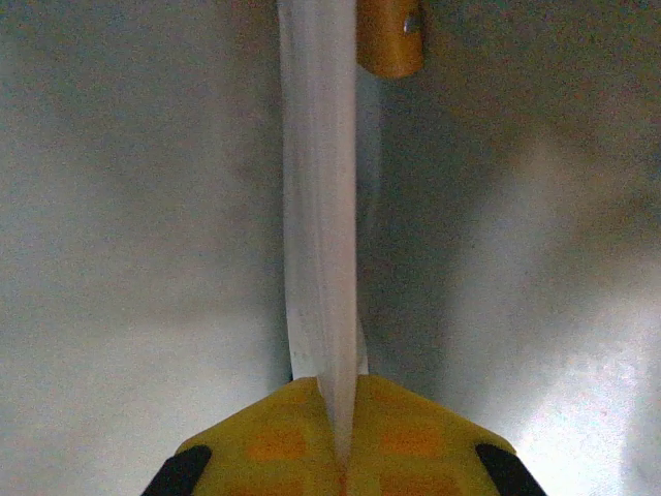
* **the point at (345, 423) camera distance:** 6.8 cm
* **real distance the point at (318, 423) to the point at (262, 443):** 1.0 cm
* **depth reading for the point at (262, 443):** 6.7 cm
* **the point at (376, 426) depth (from camera):** 6.9 cm
* **the point at (421, 477) camera range:** 5.7 cm
